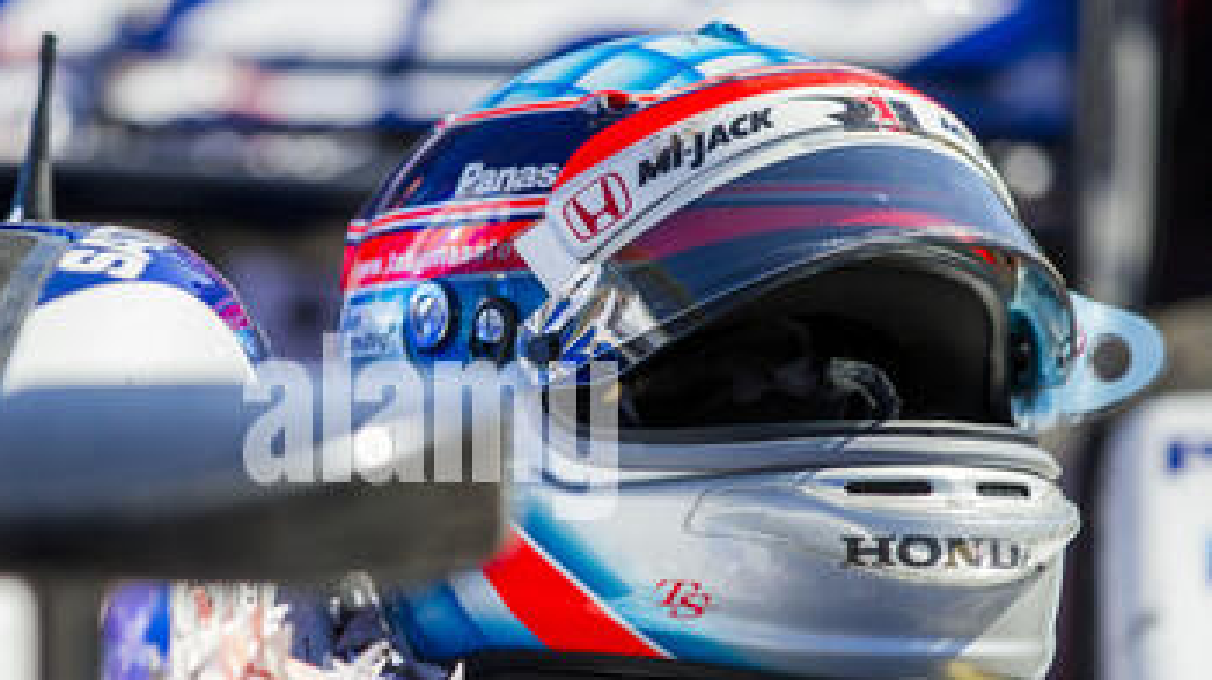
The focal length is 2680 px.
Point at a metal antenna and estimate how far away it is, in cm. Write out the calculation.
Pixel: (39, 150)
Edges: (32, 220), (50, 32)
Apparent size = √((50 - 32)² + (220 - 32)²) = 189 px
True size ≈ 8.6 cm
Depth = focal length × true size / apparent size = 2680 × 8.6 / 189 = 121.9 cm
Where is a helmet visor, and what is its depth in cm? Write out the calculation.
Pixel: (797, 241)
Edges: (546, 303), (1005, 206)
Apparent size = √((1005 - 546)² + (303 - 206)²) = 469 px
True size ≈ 18.8 cm
Depth = focal length × true size / apparent size = 2680 × 18.8 / 469 = 107.4 cm
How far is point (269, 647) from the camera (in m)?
0.917
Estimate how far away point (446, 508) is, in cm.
65.4
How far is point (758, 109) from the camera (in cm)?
109.7
